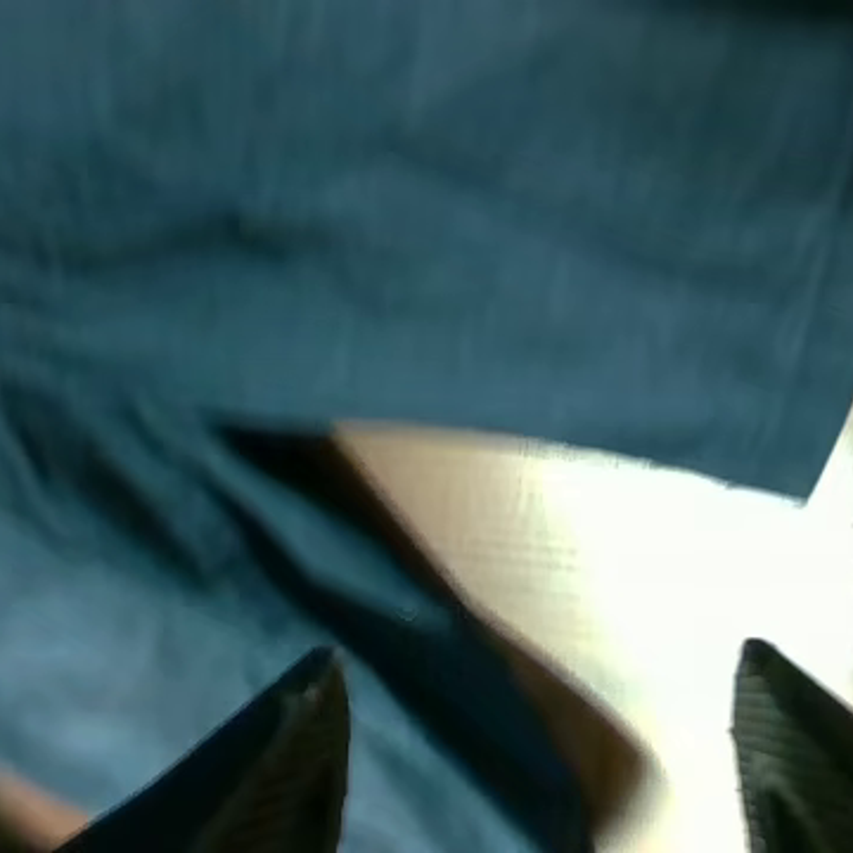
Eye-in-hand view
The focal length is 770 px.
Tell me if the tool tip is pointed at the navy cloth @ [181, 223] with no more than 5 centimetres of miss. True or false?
false
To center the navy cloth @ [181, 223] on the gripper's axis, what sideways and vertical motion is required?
left by 98 millimetres, up by 34 millimetres
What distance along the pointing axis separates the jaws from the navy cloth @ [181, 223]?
140 millimetres
